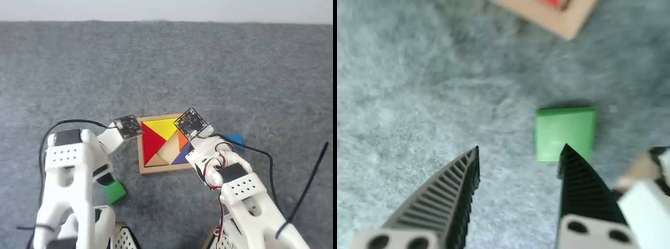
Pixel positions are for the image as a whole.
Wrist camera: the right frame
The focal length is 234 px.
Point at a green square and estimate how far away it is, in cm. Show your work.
Location: (565, 132)
Edges: (535, 134), (594, 132)
Size in the image = √((594 - 535)² + (134 - 132)²) = 59 px
Actual size ≈ 3.8 cm
Distance from the camera = focal length × actual size / size in the image = 234 × 3.8 / 59 = 15.1 cm
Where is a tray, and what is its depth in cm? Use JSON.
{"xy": [555, 15], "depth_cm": 12.0}
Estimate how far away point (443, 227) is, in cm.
7.7
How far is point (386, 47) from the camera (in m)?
0.140
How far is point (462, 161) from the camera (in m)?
0.115
